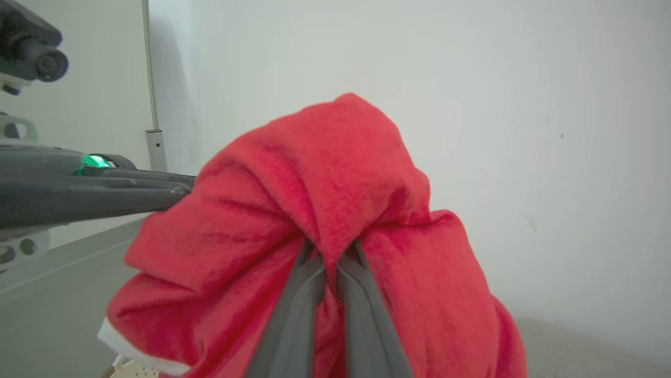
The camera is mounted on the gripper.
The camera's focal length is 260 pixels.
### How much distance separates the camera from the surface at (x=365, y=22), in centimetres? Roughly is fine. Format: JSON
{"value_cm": 52}

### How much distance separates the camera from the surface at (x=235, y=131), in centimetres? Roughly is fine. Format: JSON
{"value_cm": 83}

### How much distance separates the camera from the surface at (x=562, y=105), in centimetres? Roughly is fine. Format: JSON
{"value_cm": 39}

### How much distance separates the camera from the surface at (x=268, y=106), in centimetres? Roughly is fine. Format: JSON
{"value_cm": 73}

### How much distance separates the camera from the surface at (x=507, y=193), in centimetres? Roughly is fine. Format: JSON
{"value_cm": 47}

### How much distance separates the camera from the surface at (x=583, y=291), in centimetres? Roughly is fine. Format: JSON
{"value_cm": 45}

